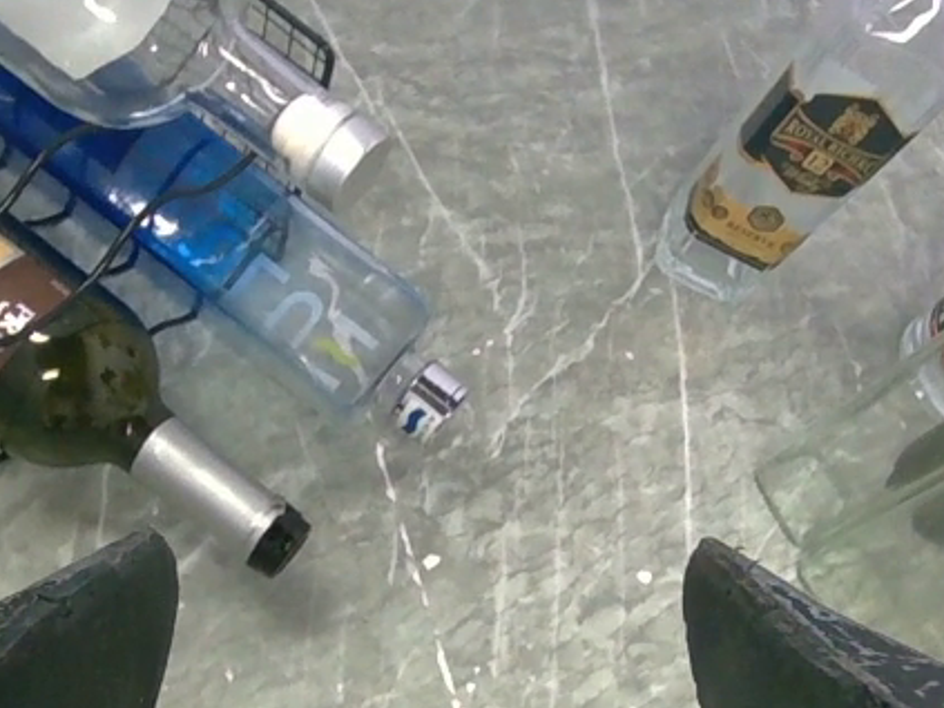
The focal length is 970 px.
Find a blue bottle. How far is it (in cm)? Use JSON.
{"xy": [333, 313], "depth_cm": 40.6}
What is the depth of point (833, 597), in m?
0.519
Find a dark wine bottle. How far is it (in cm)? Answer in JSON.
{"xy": [56, 391], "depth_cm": 35.7}
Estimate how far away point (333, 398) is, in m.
0.399
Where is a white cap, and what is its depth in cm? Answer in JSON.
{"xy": [326, 139], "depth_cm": 32.2}
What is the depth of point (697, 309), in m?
0.583
